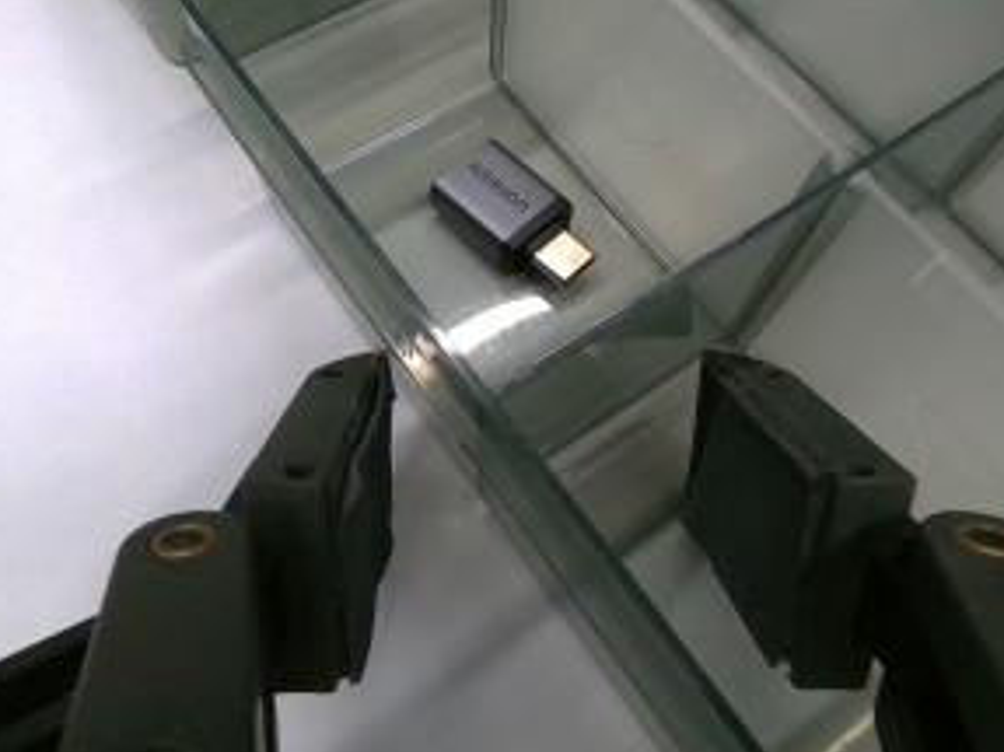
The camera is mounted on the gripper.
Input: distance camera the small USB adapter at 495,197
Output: about 11.8 cm
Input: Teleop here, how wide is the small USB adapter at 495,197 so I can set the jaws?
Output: about 1.4 cm
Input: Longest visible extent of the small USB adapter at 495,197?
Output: about 2.6 cm
